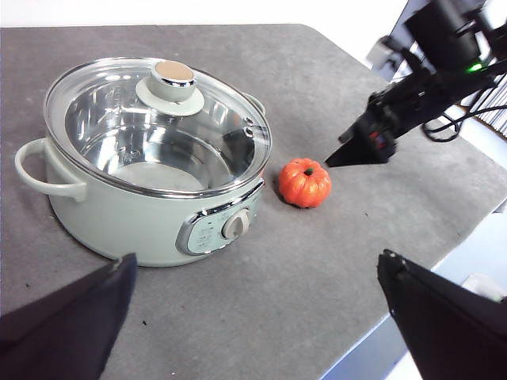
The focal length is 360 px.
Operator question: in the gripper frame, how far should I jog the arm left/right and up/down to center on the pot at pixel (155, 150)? left: 14.8 cm, then down: 5.4 cm
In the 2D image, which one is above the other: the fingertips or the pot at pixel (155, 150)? the pot at pixel (155, 150)
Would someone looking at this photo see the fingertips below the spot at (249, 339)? no
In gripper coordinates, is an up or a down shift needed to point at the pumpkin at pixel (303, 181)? down
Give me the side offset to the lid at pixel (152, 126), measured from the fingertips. left: 14.3 cm
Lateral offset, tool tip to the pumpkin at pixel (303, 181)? right: 6.8 cm
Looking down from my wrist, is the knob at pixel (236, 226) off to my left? yes
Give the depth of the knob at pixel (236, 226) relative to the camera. 40.2 cm
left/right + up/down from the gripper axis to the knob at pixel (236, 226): left: 2.6 cm, then down: 10.6 cm
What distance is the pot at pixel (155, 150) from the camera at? 51.6 cm
